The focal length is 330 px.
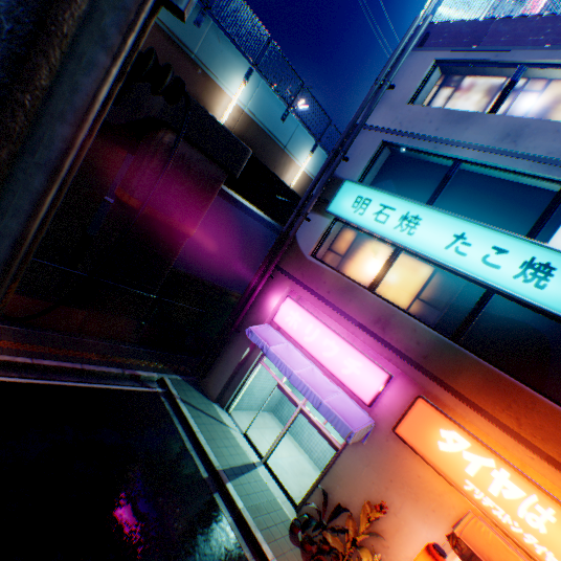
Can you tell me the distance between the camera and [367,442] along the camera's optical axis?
931cm

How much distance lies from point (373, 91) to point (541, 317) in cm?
911

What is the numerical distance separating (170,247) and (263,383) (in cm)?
694

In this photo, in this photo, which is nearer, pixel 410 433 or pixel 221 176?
pixel 410 433

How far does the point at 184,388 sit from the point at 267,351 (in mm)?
3859

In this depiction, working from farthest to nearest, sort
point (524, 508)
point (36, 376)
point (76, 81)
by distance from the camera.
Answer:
1. point (36, 376)
2. point (524, 508)
3. point (76, 81)

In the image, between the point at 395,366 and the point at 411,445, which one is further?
the point at 395,366

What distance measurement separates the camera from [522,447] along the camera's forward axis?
724 centimetres

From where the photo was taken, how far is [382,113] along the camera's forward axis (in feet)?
40.0

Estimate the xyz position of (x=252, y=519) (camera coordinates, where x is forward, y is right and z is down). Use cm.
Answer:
(869, -75, 636)

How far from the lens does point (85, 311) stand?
1137cm

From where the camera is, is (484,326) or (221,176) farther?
(221,176)

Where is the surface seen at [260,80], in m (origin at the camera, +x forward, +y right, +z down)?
(14.03, -0.88, -8.24)

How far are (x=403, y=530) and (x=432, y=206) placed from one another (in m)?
8.96

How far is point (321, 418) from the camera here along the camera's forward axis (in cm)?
1356

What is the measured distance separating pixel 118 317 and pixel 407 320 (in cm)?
1010

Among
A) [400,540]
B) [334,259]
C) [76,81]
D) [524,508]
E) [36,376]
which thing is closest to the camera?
[76,81]

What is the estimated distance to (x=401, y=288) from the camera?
1049 cm

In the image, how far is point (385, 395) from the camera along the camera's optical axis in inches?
371

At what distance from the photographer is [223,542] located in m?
7.80

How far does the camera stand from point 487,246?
8.78 meters

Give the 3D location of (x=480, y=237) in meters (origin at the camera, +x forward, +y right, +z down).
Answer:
(8.94, 5.15, -1.11)

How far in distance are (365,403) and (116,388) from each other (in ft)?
25.5
